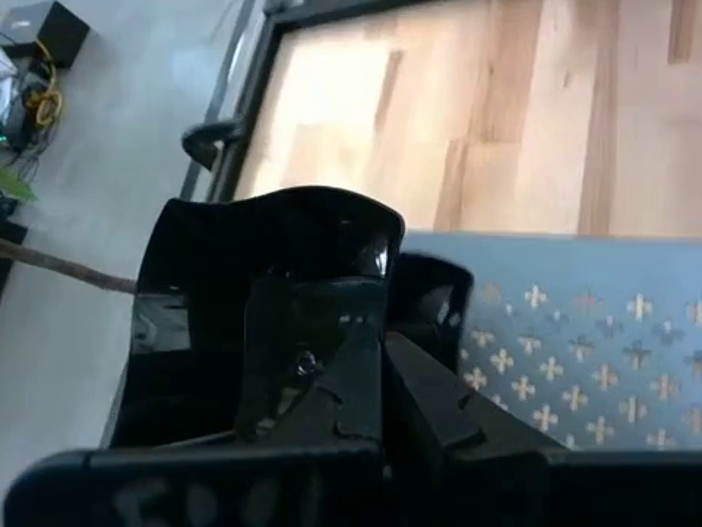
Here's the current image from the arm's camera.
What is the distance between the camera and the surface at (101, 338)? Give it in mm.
1725 millimeters

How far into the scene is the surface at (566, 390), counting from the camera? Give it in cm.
15.9 centimeters

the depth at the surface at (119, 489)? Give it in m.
0.035 meters

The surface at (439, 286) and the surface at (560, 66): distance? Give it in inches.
10.6 inches

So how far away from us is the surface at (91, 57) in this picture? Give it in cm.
248.6 centimeters

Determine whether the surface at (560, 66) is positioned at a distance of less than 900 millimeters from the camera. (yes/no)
Yes

